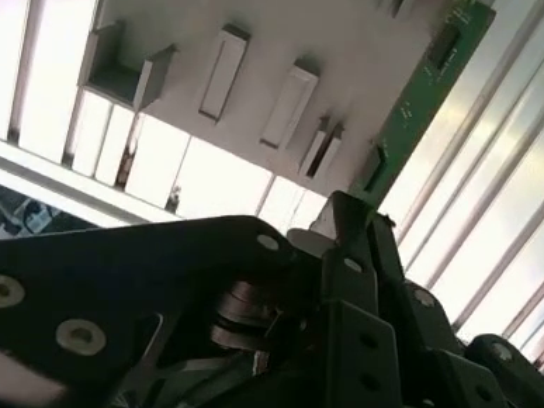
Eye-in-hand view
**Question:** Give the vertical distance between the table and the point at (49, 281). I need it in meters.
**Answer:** 0.299 meters

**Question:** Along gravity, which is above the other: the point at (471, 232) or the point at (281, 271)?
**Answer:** the point at (281, 271)

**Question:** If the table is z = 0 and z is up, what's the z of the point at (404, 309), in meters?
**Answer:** 0.261 meters

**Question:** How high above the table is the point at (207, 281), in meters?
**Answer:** 0.278 meters

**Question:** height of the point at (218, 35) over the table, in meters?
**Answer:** 0.018 meters

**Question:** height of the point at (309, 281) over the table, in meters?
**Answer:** 0.261 meters

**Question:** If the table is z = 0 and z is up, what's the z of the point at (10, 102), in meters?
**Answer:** 0.000 meters

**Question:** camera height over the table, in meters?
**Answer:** 0.363 meters

